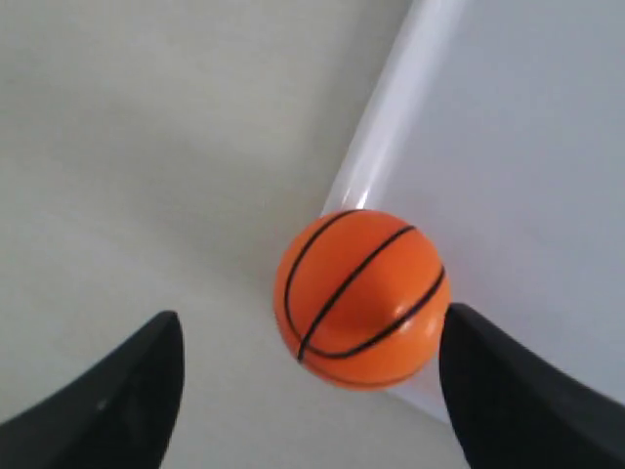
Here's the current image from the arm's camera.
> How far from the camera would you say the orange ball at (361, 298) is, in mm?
approximately 142 mm
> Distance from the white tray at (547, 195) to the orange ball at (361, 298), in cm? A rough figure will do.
approximately 9 cm
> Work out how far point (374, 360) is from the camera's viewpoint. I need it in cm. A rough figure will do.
approximately 14 cm
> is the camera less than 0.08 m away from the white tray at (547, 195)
no
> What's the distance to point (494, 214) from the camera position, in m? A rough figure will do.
approximately 0.19 m
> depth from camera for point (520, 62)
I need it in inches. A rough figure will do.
approximately 8 in
